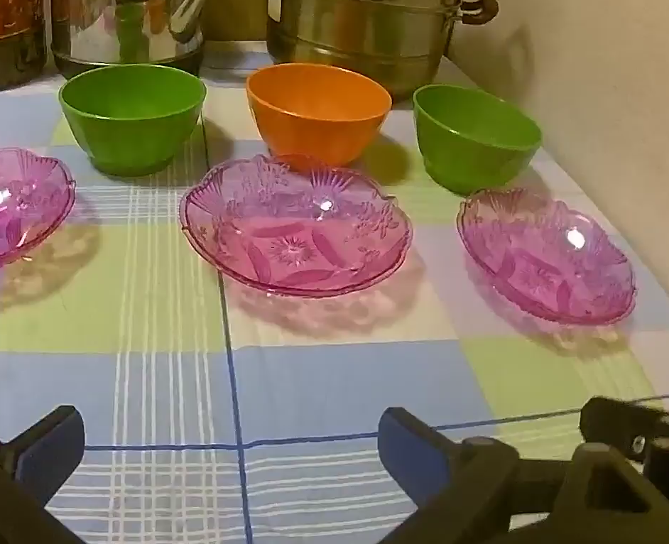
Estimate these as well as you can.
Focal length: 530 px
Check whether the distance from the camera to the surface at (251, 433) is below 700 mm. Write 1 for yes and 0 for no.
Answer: 1
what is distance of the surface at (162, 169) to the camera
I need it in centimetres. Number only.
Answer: 50.8
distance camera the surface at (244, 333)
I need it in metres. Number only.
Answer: 0.369
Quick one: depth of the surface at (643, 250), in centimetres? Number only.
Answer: 54.5
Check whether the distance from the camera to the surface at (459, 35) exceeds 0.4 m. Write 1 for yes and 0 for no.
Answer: 1
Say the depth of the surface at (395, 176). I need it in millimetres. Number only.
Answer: 562
